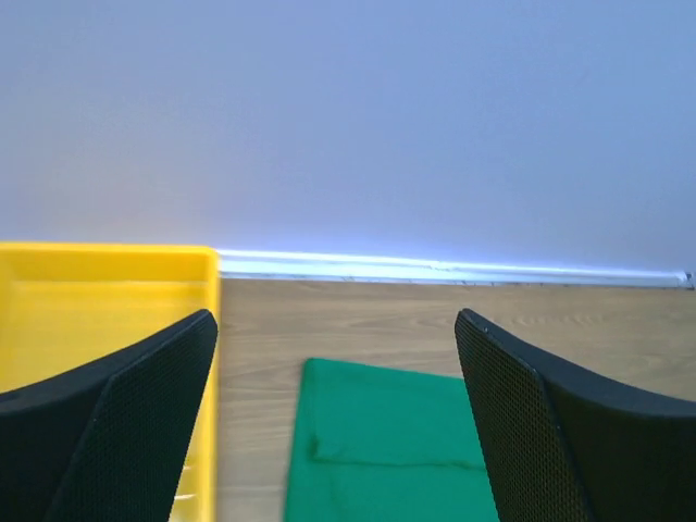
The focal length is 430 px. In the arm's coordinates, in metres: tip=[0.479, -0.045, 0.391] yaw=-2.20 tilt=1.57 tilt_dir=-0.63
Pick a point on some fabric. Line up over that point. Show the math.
Fabric: at (387, 450)
Going straight down, the gripper lands at: (260, 506)
Gap right in the image ≈ 0.138 m
Gap up in the image ≈ 0.062 m
Image right, in the arm's axes = (cos(yaw), sin(yaw)) = (cos(-2.20), sin(-2.20)) = (-0.589, -0.808)
Image up, in the arm's axes = (-sin(yaw), cos(yaw)) = (0.808, -0.589)
Move = gap right × image right + gap up × image up = 0.138 × (-0.589, -0.808) + 0.062 × (0.808, -0.589) = (-0.031, -0.148) m
Target = tip + move = (0.479, -0.045) + (-0.031, -0.148) = (0.448, -0.193) m
Distance to move = √((-0.031)² + (-0.148)²) = 0.151 m
Already lined up (within 0.02 m)? 0.151 ≥ 0.02, so no
